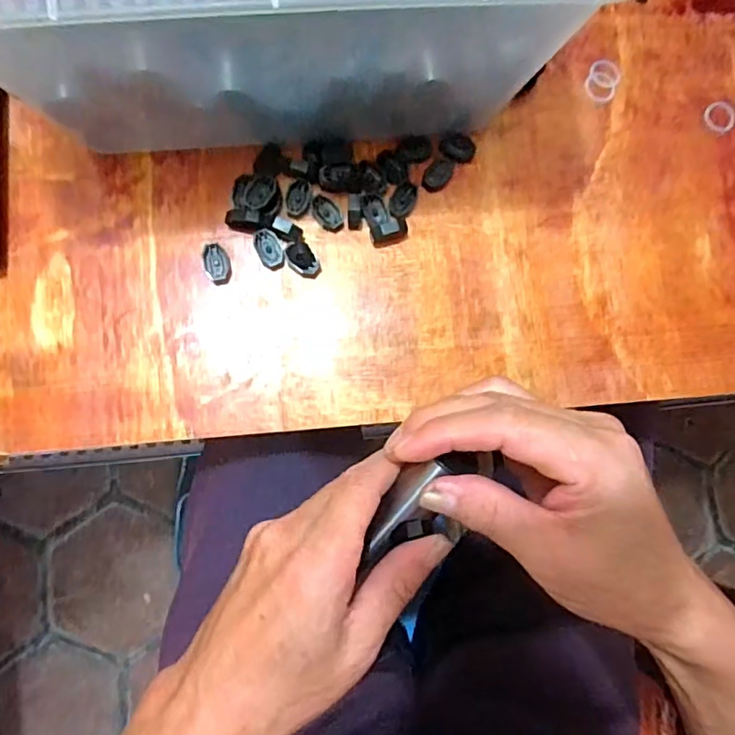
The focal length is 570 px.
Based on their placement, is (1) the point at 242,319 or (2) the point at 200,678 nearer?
(2) the point at 200,678

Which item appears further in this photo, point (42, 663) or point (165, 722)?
point (42, 663)

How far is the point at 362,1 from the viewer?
208 mm

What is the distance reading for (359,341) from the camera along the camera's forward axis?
336mm

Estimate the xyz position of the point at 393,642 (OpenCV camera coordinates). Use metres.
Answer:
(0.021, 0.226, 0.471)

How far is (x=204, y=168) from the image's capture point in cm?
34.0

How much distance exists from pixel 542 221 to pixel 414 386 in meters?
0.13

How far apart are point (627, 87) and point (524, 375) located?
0.20 m

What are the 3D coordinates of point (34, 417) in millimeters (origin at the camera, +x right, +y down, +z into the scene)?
(-184, 27, 317)

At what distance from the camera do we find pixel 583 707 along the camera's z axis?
0.44 m

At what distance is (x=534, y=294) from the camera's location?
34.7 centimetres

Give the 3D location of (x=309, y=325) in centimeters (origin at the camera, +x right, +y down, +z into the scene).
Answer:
(-3.4, -2.4, 33.6)

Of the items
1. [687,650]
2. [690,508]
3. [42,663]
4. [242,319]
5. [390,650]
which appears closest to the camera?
[687,650]

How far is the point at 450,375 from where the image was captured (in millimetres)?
337

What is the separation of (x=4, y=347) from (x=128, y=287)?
0.246 feet

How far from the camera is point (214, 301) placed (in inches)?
13.08

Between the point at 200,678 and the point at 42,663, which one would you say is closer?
the point at 200,678

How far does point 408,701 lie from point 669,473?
766 millimetres

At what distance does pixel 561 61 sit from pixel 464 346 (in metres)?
0.20

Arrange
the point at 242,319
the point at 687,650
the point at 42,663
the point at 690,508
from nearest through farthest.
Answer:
1. the point at 687,650
2. the point at 242,319
3. the point at 42,663
4. the point at 690,508

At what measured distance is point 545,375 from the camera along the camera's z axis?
34.2 centimetres

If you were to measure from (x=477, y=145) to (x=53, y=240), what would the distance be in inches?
10.14

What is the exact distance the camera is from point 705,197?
1.188 feet
